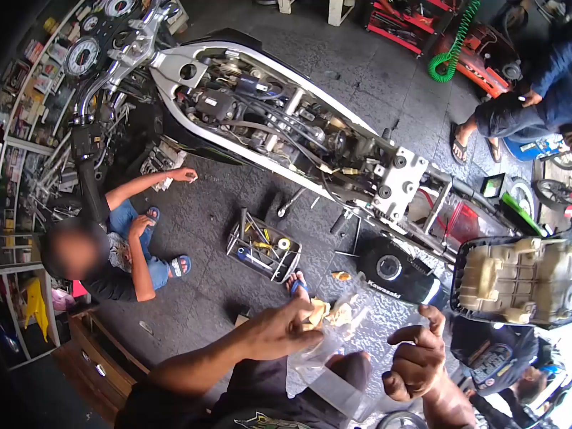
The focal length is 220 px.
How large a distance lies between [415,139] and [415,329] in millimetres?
1181

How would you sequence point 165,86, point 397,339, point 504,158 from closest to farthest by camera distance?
1. point 397,339
2. point 165,86
3. point 504,158

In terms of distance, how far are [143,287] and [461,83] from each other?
227.8 cm

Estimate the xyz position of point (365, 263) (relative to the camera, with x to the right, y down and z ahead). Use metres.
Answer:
(0.378, 0.236, 0.996)

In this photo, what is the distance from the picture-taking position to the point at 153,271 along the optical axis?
0.803m

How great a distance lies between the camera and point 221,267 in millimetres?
1148

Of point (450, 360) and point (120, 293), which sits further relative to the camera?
point (450, 360)

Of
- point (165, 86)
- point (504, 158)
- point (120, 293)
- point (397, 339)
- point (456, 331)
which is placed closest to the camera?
point (397, 339)

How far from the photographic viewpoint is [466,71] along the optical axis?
2.858 ft

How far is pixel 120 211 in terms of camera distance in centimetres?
83.5

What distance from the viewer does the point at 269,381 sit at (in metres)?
0.477

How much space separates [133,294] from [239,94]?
83.3cm

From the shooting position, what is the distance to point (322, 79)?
3.654ft

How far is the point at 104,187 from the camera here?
1.179 m

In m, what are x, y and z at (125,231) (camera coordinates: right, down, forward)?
(-0.799, 0.082, 0.874)

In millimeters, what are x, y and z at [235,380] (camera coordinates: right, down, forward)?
(-153, 454, 467)

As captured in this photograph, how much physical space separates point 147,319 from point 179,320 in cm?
31.1

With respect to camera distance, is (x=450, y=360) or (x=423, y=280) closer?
(x=423, y=280)

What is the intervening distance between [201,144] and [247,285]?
33.60 inches

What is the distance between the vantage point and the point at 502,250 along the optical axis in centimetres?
30.8

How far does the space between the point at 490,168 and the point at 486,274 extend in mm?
1223

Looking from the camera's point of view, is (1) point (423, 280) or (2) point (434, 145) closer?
(1) point (423, 280)

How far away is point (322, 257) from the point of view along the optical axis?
1.097 m
